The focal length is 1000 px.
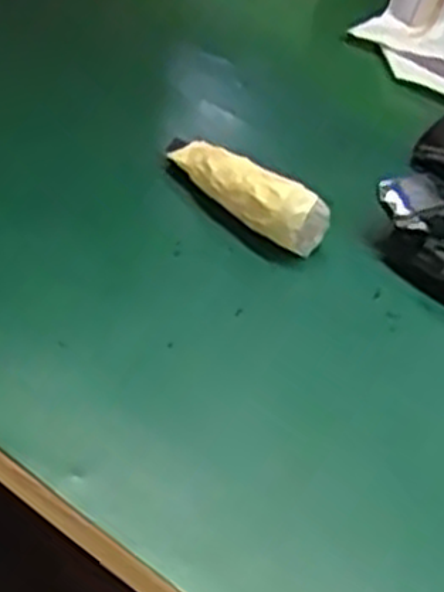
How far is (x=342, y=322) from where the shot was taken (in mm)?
426

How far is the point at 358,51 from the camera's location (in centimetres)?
65.9

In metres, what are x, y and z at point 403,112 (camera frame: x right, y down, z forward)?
(0.108, -0.109, 0.596)

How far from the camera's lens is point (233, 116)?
0.577m

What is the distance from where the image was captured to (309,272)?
44.2 cm

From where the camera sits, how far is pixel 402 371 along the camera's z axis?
411 millimetres

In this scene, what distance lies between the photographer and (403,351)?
1.373ft

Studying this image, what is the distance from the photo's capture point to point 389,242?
0.452 m

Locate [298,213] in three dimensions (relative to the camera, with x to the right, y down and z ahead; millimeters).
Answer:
(33, -36, 434)

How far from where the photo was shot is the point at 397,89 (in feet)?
2.010

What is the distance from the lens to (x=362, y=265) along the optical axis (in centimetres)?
44.8
